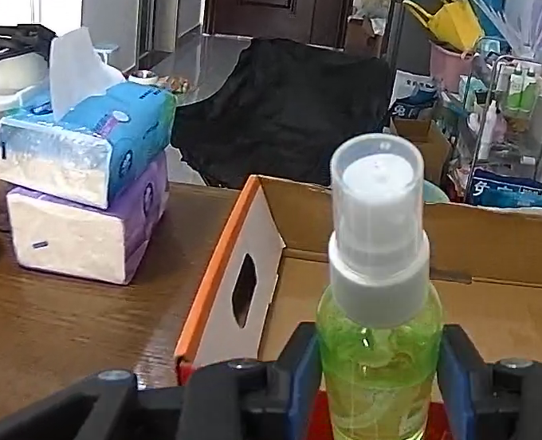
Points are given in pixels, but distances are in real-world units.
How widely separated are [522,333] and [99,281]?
336 mm

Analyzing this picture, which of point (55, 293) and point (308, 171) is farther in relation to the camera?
point (308, 171)

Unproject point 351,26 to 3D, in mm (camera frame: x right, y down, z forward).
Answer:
(588, -1470, 4347)

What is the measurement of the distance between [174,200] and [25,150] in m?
0.195

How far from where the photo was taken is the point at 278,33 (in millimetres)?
4710

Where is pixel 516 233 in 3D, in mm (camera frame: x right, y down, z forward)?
(205, 12, 472)

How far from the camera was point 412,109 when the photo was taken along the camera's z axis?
2.738 m

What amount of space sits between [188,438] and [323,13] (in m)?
4.811

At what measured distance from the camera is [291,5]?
4582 millimetres

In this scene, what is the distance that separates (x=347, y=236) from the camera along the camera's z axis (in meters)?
0.112

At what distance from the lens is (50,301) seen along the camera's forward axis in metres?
0.432

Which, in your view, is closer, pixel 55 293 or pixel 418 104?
pixel 55 293

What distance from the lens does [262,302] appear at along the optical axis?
42.7 centimetres

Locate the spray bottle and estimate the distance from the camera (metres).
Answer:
[378,343], 0.126 metres

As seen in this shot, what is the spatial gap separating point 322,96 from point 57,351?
1.431 meters

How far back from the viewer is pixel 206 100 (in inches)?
66.85

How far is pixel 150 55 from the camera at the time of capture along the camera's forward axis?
377.7cm

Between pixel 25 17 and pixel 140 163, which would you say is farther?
pixel 25 17
